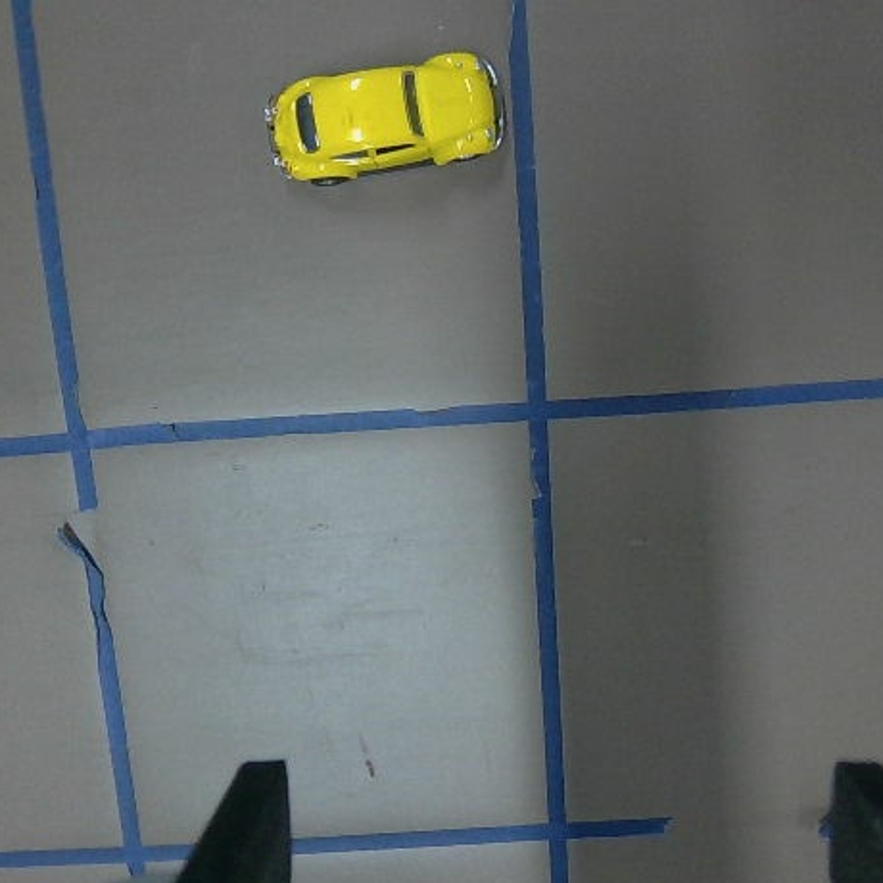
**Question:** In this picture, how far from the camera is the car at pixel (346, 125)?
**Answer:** ~411 mm

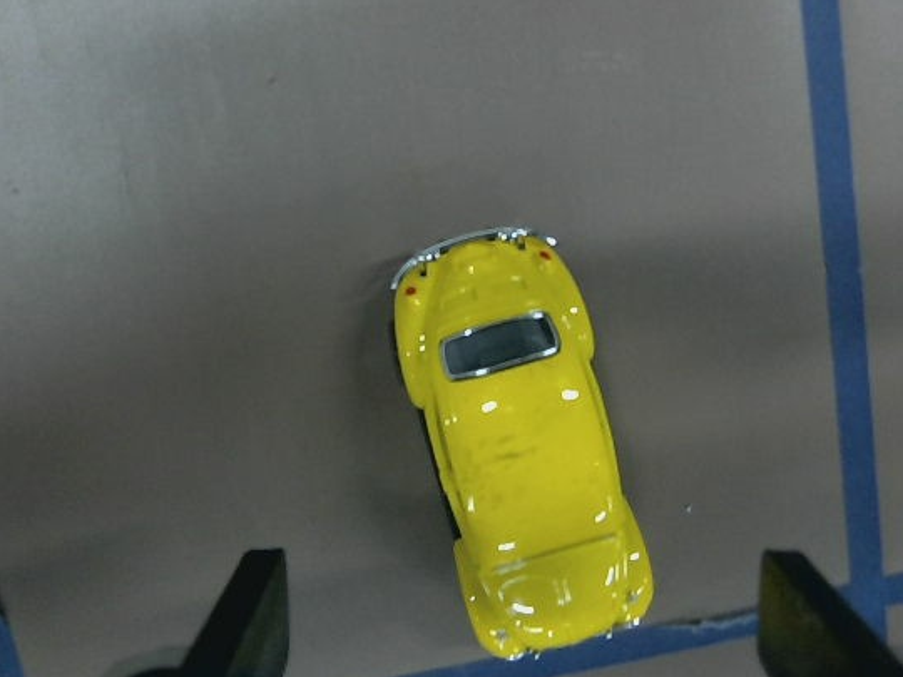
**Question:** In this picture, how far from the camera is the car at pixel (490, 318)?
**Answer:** ~174 mm

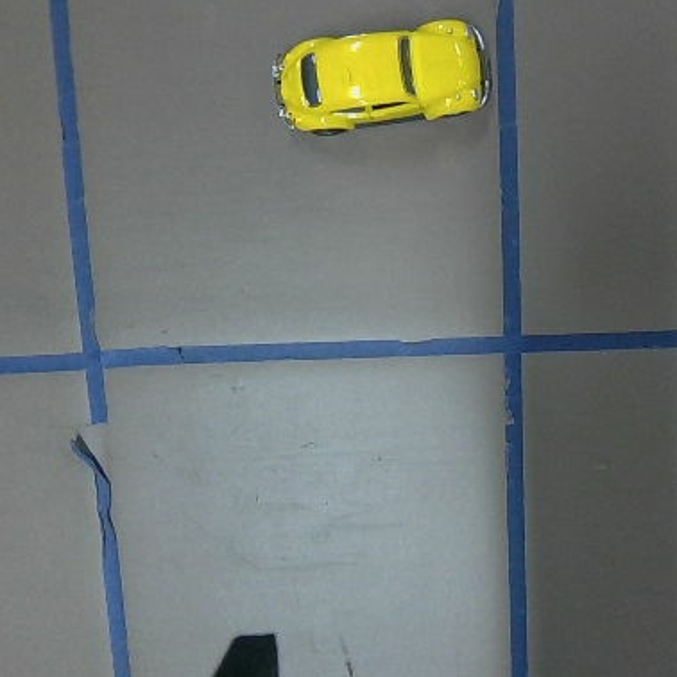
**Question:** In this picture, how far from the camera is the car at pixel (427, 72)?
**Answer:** ~426 mm

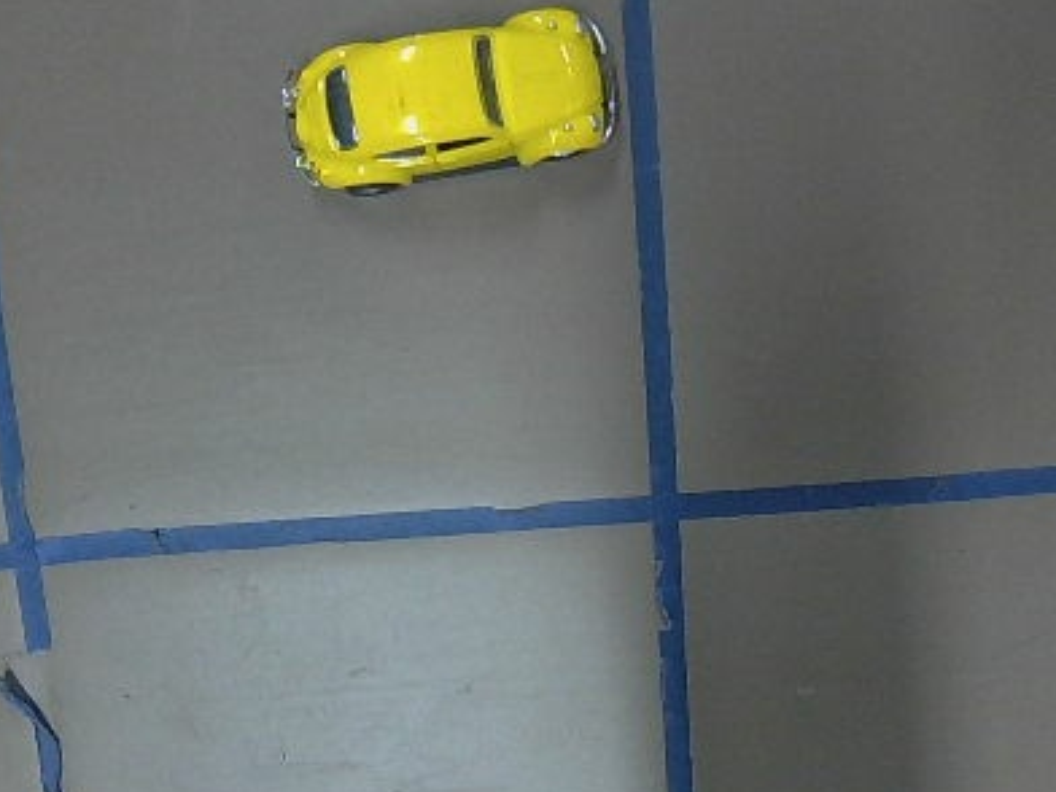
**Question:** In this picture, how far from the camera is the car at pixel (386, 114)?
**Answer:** ~413 mm

